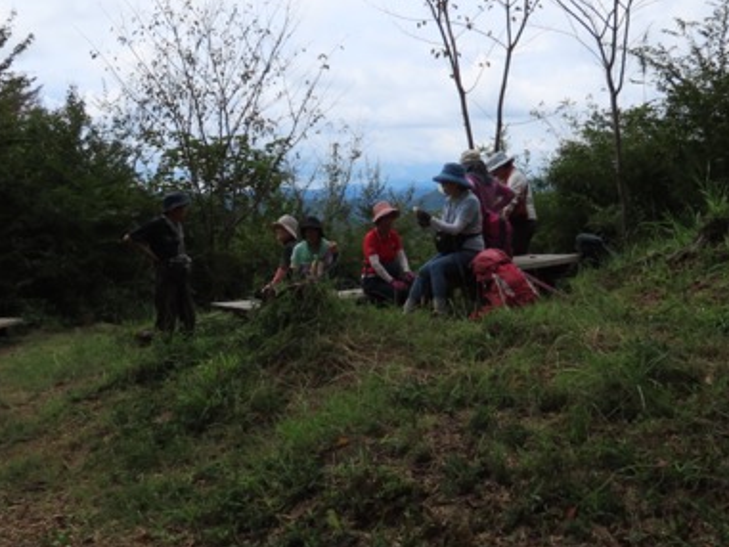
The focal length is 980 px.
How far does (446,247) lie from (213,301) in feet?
21.5

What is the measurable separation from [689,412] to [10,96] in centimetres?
1465

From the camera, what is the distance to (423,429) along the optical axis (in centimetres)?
438

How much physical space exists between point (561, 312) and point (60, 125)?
10478 millimetres

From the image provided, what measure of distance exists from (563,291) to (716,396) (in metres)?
3.03

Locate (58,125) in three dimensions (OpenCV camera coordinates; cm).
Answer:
(-444, -216, 1417)

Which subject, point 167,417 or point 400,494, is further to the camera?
point 167,417

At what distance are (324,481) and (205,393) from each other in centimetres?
156

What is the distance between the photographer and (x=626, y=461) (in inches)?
152

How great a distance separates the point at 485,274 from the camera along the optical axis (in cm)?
649

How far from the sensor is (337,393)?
5.12m

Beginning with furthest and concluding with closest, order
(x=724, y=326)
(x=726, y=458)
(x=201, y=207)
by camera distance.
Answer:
(x=201, y=207)
(x=724, y=326)
(x=726, y=458)

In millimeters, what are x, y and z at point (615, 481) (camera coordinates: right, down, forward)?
(959, 790, 3787)

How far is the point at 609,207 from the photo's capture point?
967 cm

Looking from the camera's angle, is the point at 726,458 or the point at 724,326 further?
the point at 724,326

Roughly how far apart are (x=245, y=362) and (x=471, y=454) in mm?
2010

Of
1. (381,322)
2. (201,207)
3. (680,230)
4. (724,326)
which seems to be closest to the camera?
(724,326)

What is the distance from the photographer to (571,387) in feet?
14.4

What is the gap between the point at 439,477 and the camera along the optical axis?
158 inches

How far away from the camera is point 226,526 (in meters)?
4.07

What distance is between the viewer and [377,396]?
481 centimetres

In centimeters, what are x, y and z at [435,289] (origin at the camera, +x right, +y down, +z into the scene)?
(48, 11, 664)
